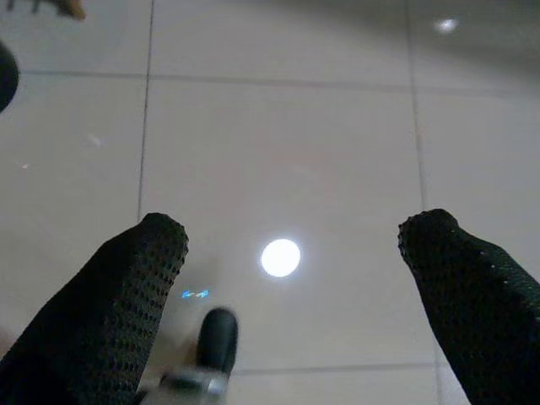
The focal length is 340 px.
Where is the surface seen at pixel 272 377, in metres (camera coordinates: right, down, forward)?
(0.004, 0.322, 0.606)

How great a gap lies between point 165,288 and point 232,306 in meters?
0.568

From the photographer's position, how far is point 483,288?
0.225 ft

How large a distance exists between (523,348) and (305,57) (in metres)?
0.802

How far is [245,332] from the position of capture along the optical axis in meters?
0.619

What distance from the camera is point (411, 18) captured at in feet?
2.642

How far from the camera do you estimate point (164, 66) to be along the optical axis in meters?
0.725

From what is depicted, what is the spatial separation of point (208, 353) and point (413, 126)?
61.6 centimetres

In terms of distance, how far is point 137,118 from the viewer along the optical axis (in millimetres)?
692

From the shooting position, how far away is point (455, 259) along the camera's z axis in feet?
0.254

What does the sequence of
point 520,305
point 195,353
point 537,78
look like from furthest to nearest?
point 537,78 → point 195,353 → point 520,305

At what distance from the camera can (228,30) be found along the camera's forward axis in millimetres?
771

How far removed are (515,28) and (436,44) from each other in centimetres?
20.3

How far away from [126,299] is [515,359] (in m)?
0.073

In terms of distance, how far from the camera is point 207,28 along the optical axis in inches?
30.06

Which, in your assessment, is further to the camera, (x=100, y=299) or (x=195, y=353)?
(x=195, y=353)

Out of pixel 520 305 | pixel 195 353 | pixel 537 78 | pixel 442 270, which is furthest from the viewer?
pixel 537 78

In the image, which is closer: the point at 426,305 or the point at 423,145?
the point at 426,305

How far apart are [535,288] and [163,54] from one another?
79.3 cm

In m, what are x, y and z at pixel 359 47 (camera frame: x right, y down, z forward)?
(0.208, -0.348, 0.788)

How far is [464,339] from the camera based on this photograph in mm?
73

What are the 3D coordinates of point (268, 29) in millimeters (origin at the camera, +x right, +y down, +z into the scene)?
(-3, -388, 785)
